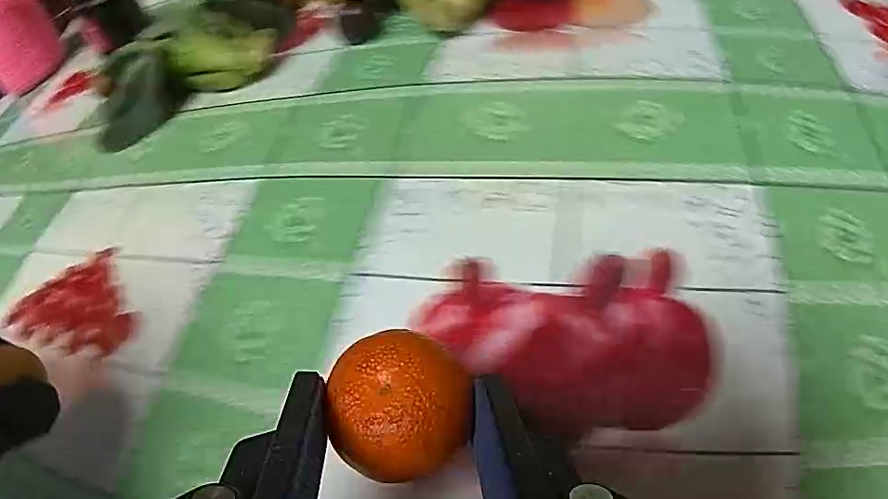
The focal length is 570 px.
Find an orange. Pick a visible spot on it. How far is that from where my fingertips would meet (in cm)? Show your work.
Where the fingertips would meet: pixel (392, 405), depth ~ 12.9 cm
Orange: pixel (396, 392), depth ~ 10.8 cm
Ahead = object depth - fingertip depth = 10.8 - 12.9 = -2.1 cm
Right of the fingertips ~ 0.0 cm
Down from the fingertips ~ -0.8 cm
Straight-line distance = sqrt(ahead**2 + right**2 + down**2) = sqrt((-2.1)**2 + 0.0**2 + (-0.8)**2) = 2.2 cm
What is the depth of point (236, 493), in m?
0.080
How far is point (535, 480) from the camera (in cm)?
8.2
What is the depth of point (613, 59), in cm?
23.1
